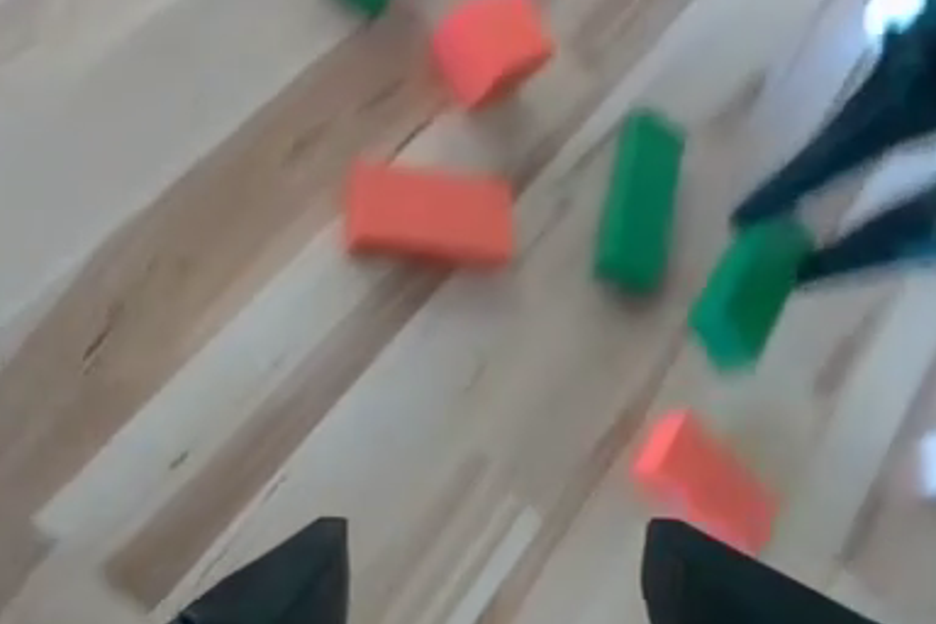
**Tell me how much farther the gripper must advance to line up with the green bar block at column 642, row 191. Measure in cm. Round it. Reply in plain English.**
Measured along the approach axis, the fingertips are short of the green bar block at column 642, row 191 by 25 centimeters.

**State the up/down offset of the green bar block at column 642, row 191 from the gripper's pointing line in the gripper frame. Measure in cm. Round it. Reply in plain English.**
To bring the jaws onto the green bar block at column 642, row 191 vertically in the wrist view, the gripper should travel 3 centimeters up.

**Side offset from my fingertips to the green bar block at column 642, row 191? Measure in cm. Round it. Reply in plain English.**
The lateral move that lines the hand up with the green bar block at column 642, row 191 is 7 centimeters right.

